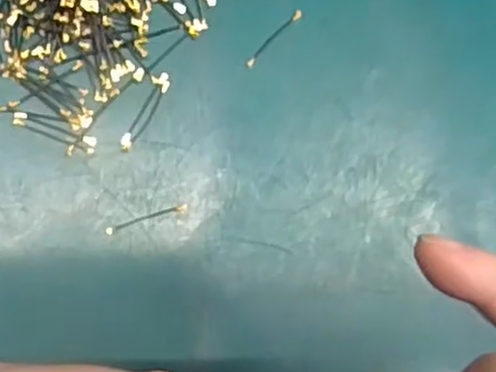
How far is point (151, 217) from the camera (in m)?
0.223
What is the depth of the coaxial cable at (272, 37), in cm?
23.7
